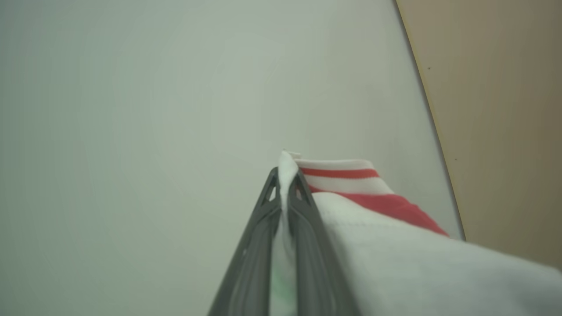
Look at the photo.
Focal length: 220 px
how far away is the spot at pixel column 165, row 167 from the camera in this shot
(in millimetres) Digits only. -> 374
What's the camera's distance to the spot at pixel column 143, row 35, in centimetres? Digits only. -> 38.9
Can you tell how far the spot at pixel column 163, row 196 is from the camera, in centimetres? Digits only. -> 36.6
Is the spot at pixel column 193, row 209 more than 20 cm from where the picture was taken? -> Yes
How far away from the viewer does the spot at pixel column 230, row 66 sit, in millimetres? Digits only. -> 448
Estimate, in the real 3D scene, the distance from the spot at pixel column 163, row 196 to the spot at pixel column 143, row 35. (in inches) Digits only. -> 12.0
